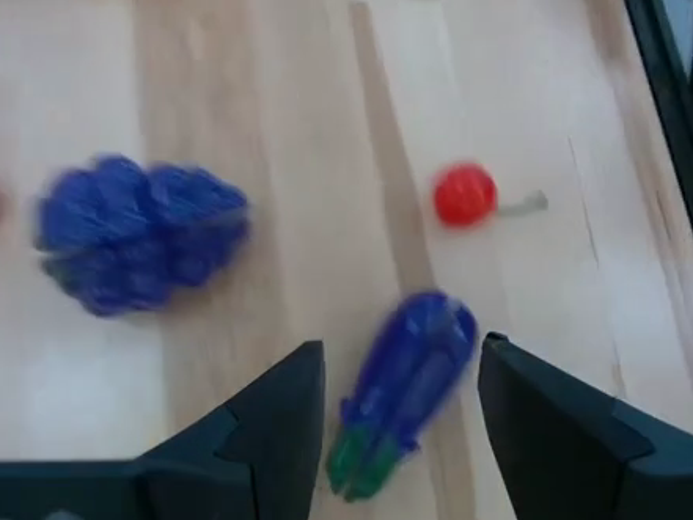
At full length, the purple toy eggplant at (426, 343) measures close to seven centimetres.
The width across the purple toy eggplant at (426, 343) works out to three centimetres.
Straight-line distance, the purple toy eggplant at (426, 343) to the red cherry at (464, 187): six centimetres.
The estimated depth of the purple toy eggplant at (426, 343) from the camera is seventeen centimetres.
